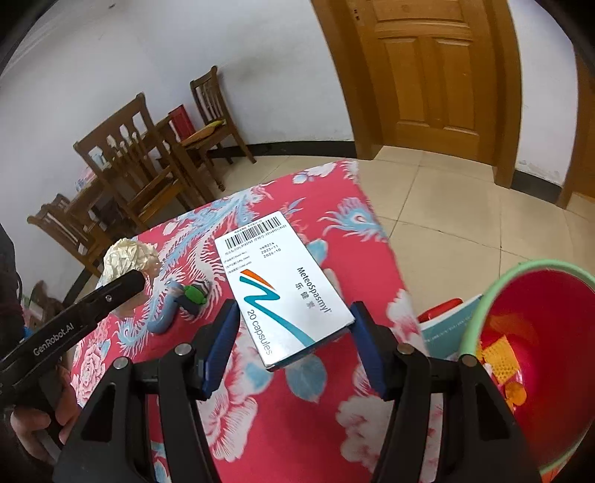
Operator: If I'm looking through this camera, how far away is the teal box located at x=446, y=327?
Robot: 36.1cm
Operator: how much deeper in the frame is the spot at x=149, y=328 than the cloth located at x=282, y=415
Robot: 8.6cm
Operator: please estimate depth for the spot at x=231, y=432
Robot: 13.6cm
Operator: The spot at x=145, y=185 is how far from the camera?
Robot: 95.4cm
Operator: Does the spot at x=353, y=389 fall at a range of less than 20cm from the camera?
Robot: Yes
Operator: Looking at this photo, is the spot at x=369, y=77 or the spot at x=111, y=281 farther from where the picture was taken?
Robot: The spot at x=369, y=77
